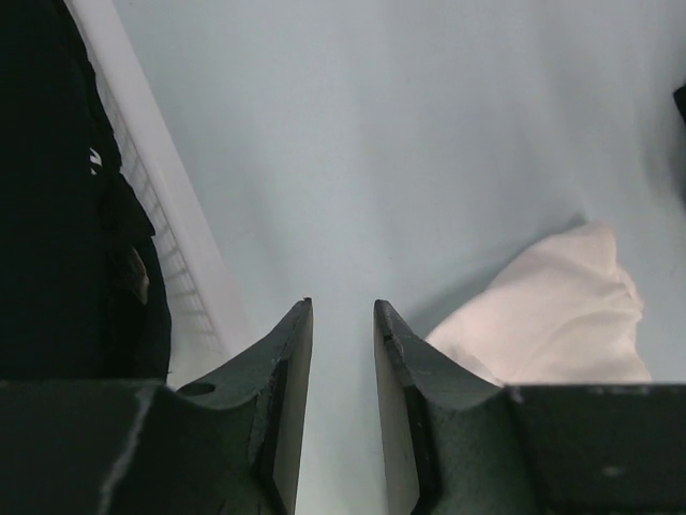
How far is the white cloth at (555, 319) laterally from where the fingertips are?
Right 175 millimetres
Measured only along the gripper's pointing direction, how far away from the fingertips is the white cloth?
Around 100 millimetres
